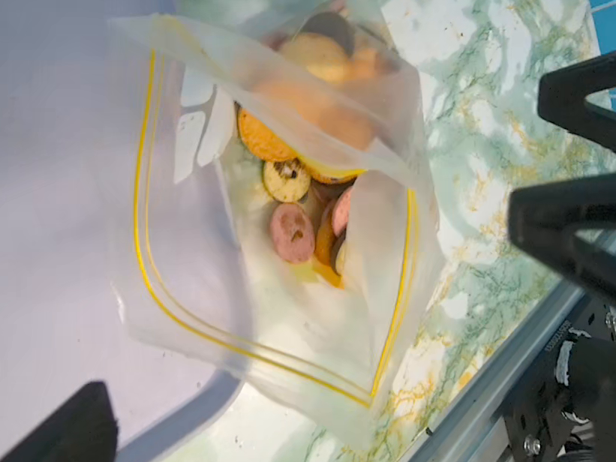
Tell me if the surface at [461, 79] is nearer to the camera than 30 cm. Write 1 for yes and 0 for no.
0

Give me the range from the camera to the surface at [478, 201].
That's 40.5 cm.

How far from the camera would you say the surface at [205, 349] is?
26.1 cm.

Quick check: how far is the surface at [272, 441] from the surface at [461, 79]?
Looks like 28.0 cm.

